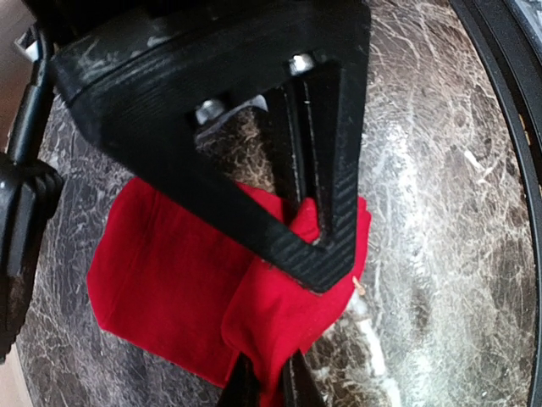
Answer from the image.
Query: Which side edge of the frame is the red fabric sock at (175, 288) farthest from: right or left?
Result: right
Query: Suppose you trimmed away the right half of the picture. Would most of the red fabric sock at (175, 288) remain?
Result: yes
